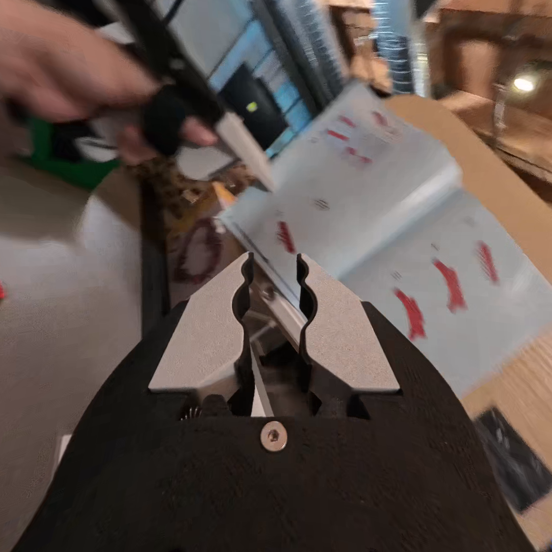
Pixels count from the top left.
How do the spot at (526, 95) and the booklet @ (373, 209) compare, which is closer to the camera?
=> the booklet @ (373, 209)
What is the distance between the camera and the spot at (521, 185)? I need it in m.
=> 0.191 m
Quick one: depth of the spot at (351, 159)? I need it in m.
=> 0.204 m
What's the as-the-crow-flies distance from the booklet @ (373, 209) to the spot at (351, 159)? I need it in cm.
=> 4.8 cm
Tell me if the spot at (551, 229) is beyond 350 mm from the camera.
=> no
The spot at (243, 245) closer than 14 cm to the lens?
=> no
